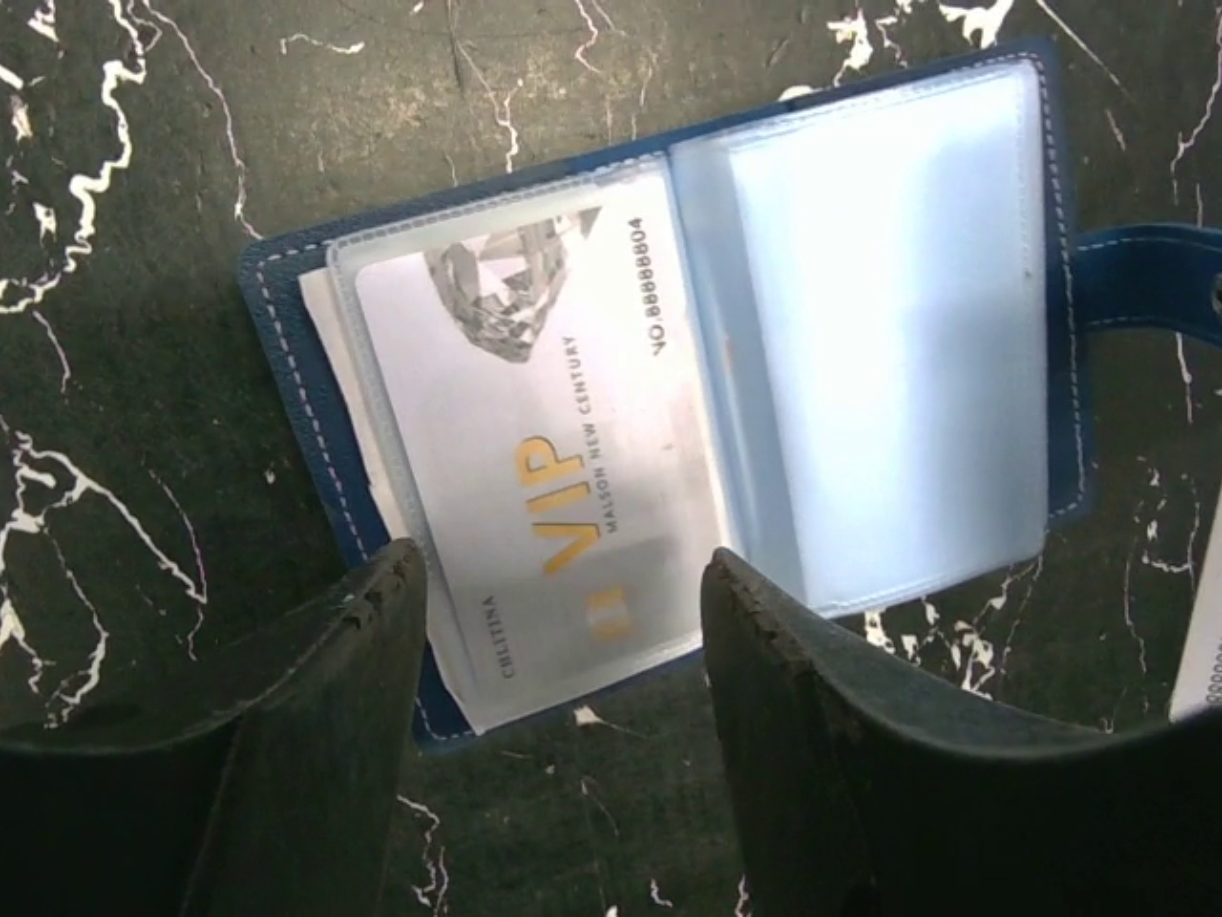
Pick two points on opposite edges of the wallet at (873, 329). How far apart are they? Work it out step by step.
Physical size: about 16.7 cm
Edges: (323, 502), (1199, 227)
Size in pixels = sqrt((1199 - 323)^2 + (502 - 227)^2) = 918 px
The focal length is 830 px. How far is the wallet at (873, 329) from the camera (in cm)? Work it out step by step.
Depth = focal length * physical size / size in pixels = 830 * 16.7 / 918 = 15.1 cm
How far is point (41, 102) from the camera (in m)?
0.127
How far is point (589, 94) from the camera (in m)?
0.145
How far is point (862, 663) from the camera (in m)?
0.091
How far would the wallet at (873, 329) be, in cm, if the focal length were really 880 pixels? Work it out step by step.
Depth = focal length * physical size / size in pixels = 880 * 16.7 / 918 = 16.0 cm
